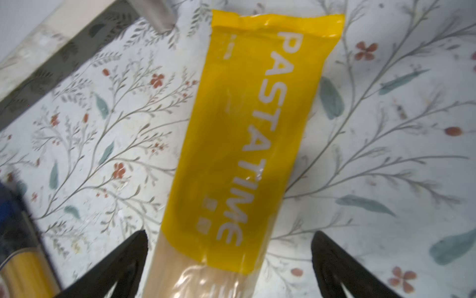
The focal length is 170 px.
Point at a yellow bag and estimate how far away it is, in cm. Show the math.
Position in the image: (268, 52)
Opposite edges: (214, 267), (279, 15)
Span in the image = sqrt((279 - 214)**2 + (267 - 15)**2) = 260 px
Real span ~ 15.8 cm
Depth = focal length * real span / span in the image = 170 * 15.8 / 260 = 10.3 cm
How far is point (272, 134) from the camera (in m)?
0.102
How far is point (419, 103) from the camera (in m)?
0.106
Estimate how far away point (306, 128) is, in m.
0.122
